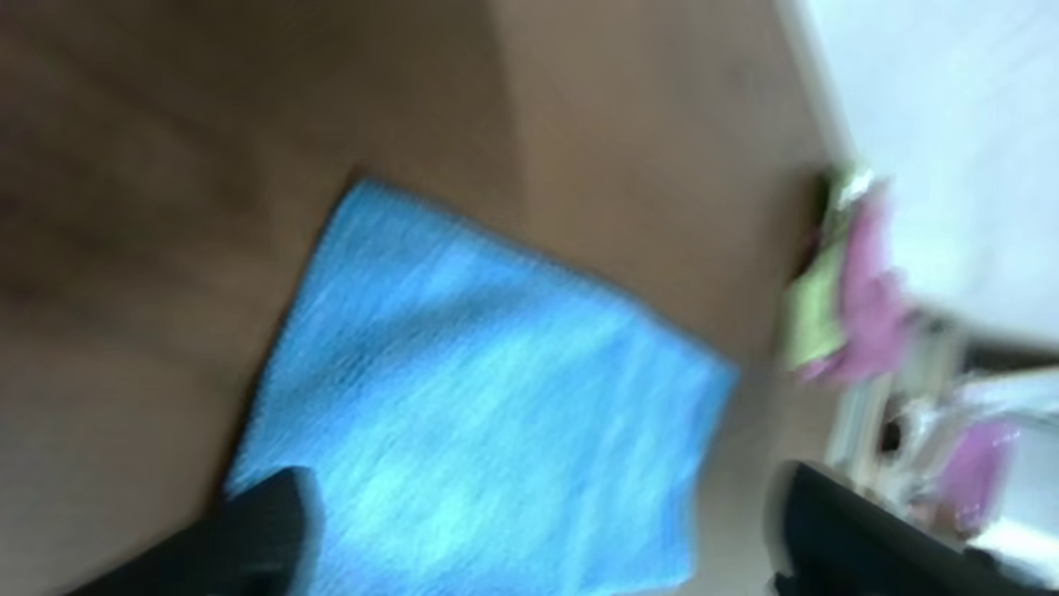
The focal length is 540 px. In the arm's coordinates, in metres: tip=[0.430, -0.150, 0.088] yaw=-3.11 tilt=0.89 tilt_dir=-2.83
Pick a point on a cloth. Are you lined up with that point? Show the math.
Cloth: pixel (490, 404)
Where the gripper would land if lowered straight down: (277, 363)
Error right in the image ≈ 0.083 m
Error up in the image ≈ -0.040 m
Image right, in the arm's axes = (cos(yaw), sin(yaw)) = (cos(-3.11), sin(-3.11)) = (-1.000, -0.032)
Image up, in the arm's axes = (-sin(yaw), cos(yaw)) = (0.032, -1.000)
Move = error right * image right + error up * image up = 0.083 * (-1.000, -0.032) + (-0.040) * (0.032, -1.000) = (-0.084, 0.037) m
New position = tip + move = (0.430, -0.150) + (-0.084, 0.037) = (0.346, -0.113) m
Distance to move = sqrt((-0.084)^2 + 0.037^2) = 0.092 m
Lined up (within 0.02 m)? 0.092 >= 0.02, so no
